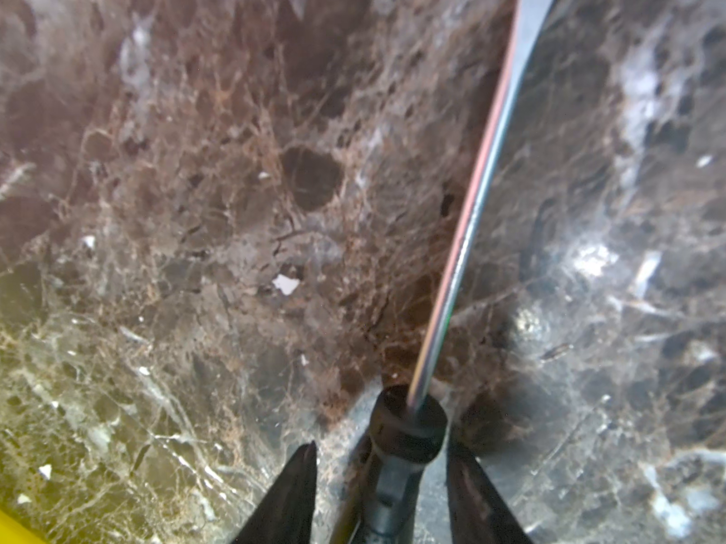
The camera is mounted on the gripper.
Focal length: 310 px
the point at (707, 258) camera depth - 6.8 cm
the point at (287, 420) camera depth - 10.6 cm
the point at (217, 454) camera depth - 11.7 cm
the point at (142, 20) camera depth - 8.2 cm
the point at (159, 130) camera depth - 8.9 cm
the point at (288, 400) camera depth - 10.3 cm
